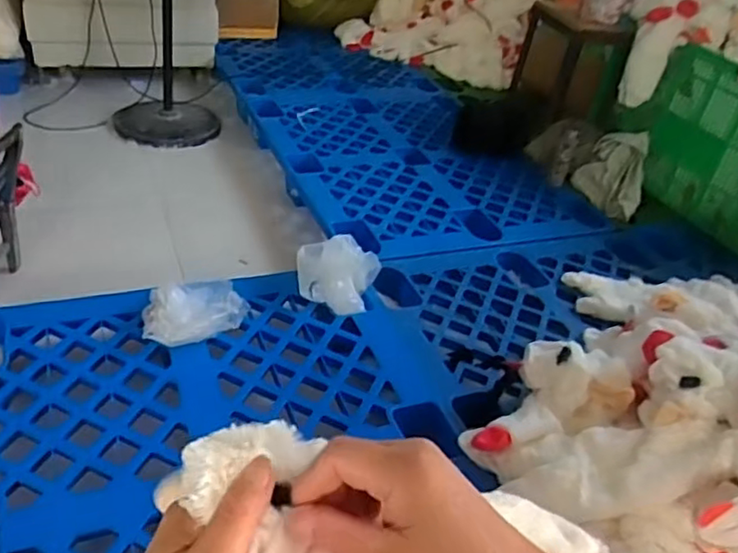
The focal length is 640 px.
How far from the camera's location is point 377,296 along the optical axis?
1.743 metres

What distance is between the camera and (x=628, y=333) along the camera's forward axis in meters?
1.604

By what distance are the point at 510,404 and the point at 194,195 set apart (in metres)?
1.350

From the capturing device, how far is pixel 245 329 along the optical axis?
5.065 ft

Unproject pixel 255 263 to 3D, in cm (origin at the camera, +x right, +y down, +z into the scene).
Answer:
(-35.7, -4.0, 199.6)

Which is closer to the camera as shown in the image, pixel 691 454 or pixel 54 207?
pixel 691 454

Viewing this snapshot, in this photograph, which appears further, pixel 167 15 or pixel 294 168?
pixel 167 15

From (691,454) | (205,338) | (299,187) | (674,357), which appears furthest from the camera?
(299,187)

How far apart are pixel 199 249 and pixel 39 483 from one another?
98.7 cm

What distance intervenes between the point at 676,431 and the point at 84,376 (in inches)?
46.00

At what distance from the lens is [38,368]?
132.2cm

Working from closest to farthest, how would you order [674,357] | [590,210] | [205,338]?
[674,357]
[205,338]
[590,210]

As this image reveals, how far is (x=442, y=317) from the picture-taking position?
68.03 inches

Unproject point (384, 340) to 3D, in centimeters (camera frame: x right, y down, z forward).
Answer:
(3.7, 15.9, 158.4)

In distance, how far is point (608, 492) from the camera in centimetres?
113.9

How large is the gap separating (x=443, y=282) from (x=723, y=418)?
0.830m

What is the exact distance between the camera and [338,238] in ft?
5.361

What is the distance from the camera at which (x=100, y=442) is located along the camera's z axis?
3.952ft

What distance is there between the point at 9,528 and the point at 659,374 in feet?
4.044

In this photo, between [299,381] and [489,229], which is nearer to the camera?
[299,381]

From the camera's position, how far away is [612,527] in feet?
3.671

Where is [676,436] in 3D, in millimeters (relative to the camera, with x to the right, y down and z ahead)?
(551, 288, 1177)

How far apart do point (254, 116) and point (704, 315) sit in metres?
1.942
